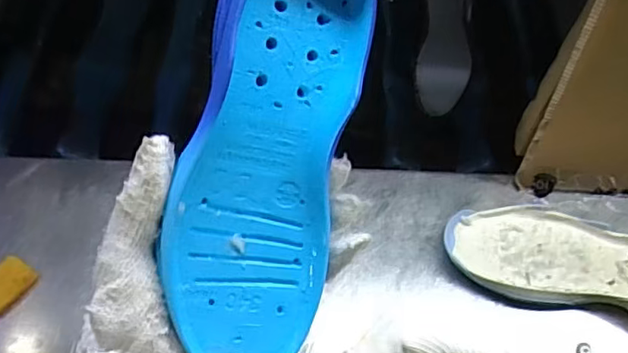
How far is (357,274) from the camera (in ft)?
1.92

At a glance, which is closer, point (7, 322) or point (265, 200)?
point (265, 200)

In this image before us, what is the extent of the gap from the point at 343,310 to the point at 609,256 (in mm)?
277

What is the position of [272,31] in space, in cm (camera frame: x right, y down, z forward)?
(-2.1, -7.3, 30.2)

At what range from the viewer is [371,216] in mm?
619

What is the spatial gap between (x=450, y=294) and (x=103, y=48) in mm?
583

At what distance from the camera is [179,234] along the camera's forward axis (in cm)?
30.9

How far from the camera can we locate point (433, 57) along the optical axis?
2.527 feet

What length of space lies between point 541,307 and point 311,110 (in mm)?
369

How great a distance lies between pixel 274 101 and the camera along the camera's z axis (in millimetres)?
310

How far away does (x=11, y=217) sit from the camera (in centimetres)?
62.8

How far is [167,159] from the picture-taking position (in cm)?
29.9

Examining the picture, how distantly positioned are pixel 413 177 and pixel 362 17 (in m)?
0.37

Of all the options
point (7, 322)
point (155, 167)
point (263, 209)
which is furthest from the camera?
point (7, 322)

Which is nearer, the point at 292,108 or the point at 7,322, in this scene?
the point at 292,108

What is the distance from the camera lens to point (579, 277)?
0.57 metres

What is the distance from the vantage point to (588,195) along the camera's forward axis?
2.115ft

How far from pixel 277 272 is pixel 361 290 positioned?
0.26 metres

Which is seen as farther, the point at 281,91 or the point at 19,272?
the point at 19,272

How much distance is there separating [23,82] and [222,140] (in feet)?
2.02

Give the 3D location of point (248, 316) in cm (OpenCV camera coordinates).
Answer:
(-3.5, 7.7, 32.9)

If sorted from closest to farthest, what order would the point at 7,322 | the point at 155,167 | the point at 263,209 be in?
the point at 155,167
the point at 263,209
the point at 7,322

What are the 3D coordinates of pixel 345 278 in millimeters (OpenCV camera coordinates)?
(31, 101, 584)
